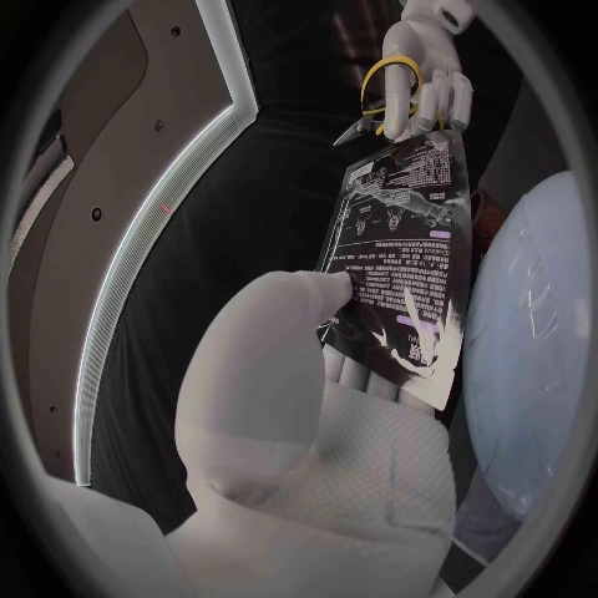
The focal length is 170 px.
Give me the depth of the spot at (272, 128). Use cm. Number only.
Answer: 103.1
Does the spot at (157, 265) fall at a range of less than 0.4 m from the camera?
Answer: no
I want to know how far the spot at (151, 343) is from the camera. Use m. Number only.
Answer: 0.732
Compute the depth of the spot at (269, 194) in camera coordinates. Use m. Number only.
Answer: 0.834
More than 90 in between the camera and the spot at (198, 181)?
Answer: no
